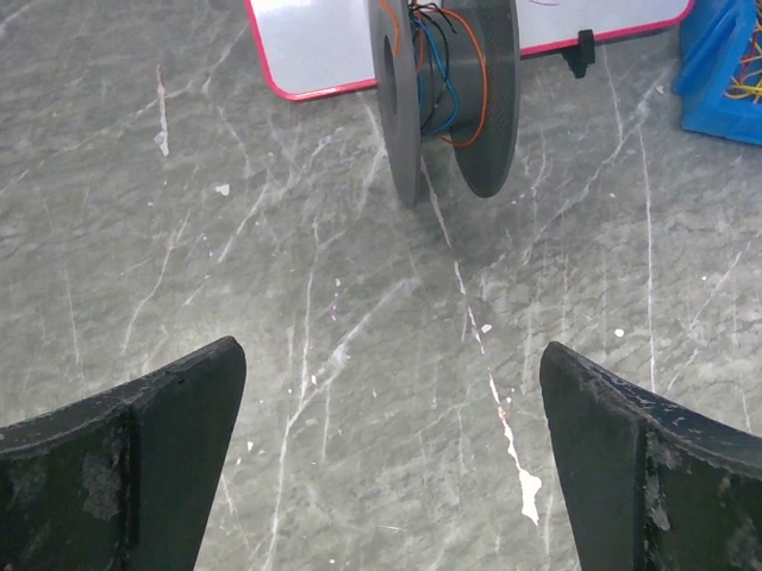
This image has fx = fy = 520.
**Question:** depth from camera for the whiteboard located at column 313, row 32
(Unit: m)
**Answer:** 0.452

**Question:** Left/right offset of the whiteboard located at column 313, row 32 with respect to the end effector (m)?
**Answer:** left by 0.084

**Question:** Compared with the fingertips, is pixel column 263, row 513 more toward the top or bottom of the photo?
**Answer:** bottom

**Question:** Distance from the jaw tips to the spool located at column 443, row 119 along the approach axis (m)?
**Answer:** 0.250

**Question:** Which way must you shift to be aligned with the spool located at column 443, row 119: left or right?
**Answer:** right

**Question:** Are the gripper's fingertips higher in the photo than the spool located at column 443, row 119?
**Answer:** no

